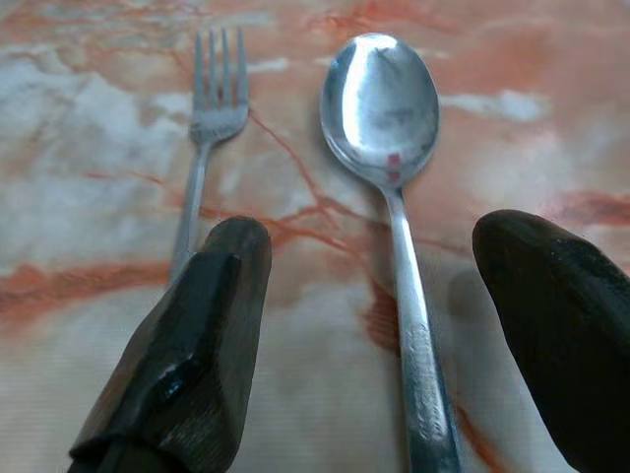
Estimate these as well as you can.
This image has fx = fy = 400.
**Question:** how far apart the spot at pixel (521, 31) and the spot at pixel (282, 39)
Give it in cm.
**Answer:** roughly 10.6cm

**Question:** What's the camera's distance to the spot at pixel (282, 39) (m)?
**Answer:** roughly 0.190m

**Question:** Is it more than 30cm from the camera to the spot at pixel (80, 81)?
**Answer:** nope

